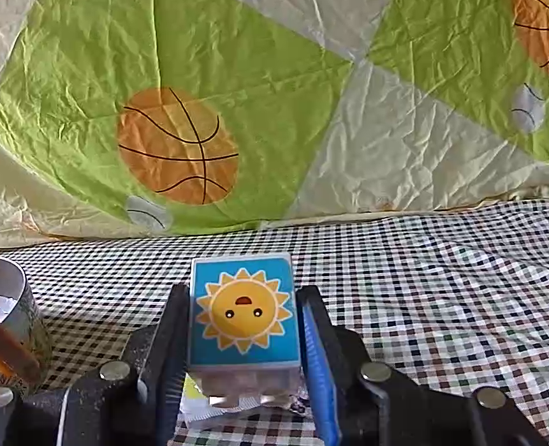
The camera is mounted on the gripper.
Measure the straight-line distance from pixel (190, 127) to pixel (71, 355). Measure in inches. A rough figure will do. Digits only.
12
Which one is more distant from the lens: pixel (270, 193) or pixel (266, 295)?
pixel (270, 193)
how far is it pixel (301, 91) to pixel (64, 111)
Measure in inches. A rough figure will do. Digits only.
12
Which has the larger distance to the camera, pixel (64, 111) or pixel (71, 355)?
pixel (64, 111)
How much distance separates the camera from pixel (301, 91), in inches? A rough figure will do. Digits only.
18
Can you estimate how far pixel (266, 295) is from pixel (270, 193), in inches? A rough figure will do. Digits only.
16
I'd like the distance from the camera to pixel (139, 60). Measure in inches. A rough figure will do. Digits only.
17
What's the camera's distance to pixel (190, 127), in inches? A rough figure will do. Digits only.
18
